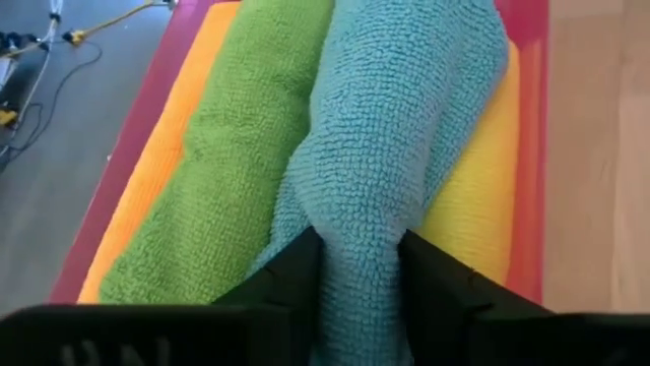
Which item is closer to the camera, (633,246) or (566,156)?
(633,246)

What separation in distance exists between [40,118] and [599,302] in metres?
2.853

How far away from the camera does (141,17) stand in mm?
2105

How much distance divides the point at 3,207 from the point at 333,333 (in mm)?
2651

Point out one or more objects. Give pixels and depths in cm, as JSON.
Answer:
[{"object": "teal towel", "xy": [407, 121], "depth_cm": 9.7}]

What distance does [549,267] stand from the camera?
0.141m

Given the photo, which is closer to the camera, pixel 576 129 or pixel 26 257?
pixel 576 129

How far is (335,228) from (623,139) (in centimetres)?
14.6

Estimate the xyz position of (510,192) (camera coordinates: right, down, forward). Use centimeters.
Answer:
(6.2, 0.2, 11.2)

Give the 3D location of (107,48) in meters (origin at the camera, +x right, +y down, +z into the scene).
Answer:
(-1.444, -0.900, 2.128)

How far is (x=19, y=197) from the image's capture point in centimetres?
189.3

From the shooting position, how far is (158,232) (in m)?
0.116

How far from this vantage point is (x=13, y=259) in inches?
67.56

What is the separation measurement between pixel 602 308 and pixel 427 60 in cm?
12.2

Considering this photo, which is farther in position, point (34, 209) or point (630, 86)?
point (34, 209)

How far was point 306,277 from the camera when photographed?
0.070 m

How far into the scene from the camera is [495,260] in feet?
0.340

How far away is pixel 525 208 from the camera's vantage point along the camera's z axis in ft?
0.384
